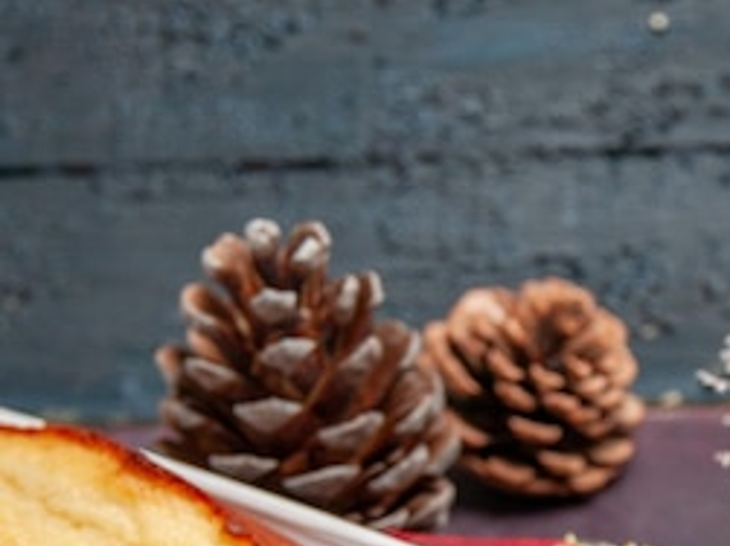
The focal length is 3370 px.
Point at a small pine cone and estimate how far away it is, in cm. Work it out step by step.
Pixel: (306, 384)
Opposite edges: (202, 257), (443, 521)
Apparent span = sqrt((443 - 202)^2 + (521 - 257)^2) = 357 px
Actual span: about 9.6 cm
Distance from the camera = focal length * actual span / apparent span = 3370 * 9.6 / 357 = 90.6 cm
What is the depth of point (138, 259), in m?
1.10
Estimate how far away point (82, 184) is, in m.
1.09
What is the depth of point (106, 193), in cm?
108.8
